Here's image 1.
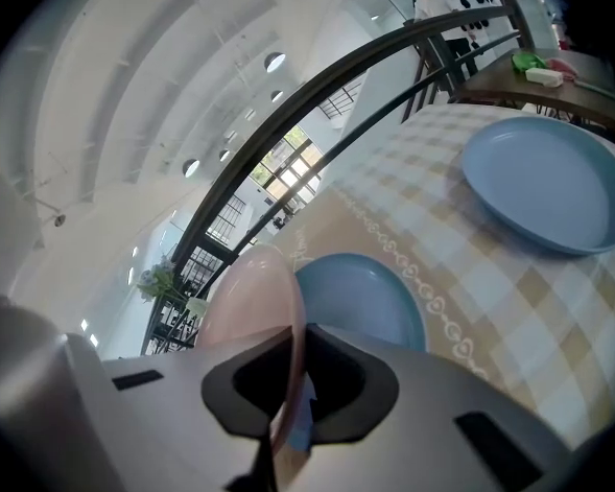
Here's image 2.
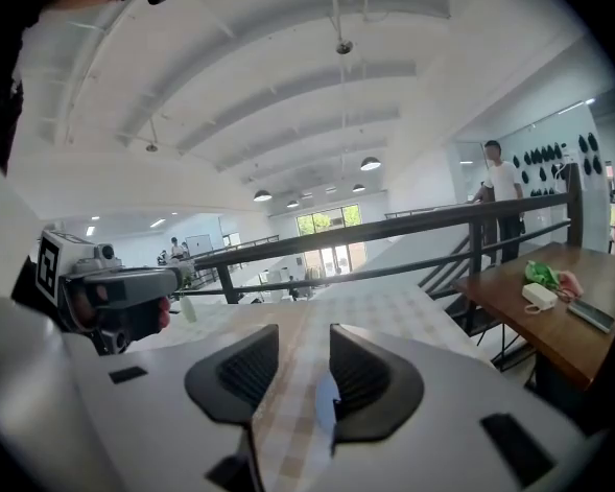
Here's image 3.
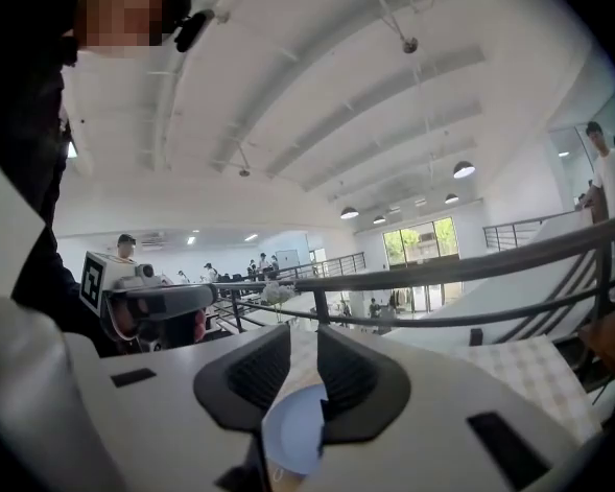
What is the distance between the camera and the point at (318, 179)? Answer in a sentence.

The camera is 16 ft from the point at (318, 179).

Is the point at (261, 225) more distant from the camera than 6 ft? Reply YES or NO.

YES

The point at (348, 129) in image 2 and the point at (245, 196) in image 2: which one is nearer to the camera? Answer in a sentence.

That would be the point at (348, 129) in image 2.

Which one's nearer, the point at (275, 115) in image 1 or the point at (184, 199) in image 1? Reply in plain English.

The point at (275, 115) in image 1, by the look of it.

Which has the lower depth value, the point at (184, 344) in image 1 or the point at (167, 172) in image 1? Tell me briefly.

Should be the point at (184, 344) in image 1.

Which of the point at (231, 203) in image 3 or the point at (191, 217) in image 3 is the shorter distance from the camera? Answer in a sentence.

That would be the point at (191, 217) in image 3.

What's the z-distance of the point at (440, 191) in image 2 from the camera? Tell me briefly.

Looks like 10 ft.

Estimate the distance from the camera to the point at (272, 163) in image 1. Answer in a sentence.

It's roughly 24 ft from the lens.

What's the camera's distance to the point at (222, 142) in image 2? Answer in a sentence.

The depth is 11 ft.

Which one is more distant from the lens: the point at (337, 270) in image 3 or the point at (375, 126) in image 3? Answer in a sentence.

My answer is the point at (337, 270) in image 3.

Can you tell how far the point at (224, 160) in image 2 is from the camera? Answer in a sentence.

I'd estimate 14 ft.

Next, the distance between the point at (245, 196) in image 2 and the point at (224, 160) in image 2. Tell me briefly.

roughly 6 ft

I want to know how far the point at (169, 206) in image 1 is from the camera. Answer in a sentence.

It's roughly 12 ft from the lens.

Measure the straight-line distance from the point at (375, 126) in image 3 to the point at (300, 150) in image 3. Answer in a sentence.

They're about 6 ft apart.

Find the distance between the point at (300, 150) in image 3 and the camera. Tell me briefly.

Somewhere near 11 ft.

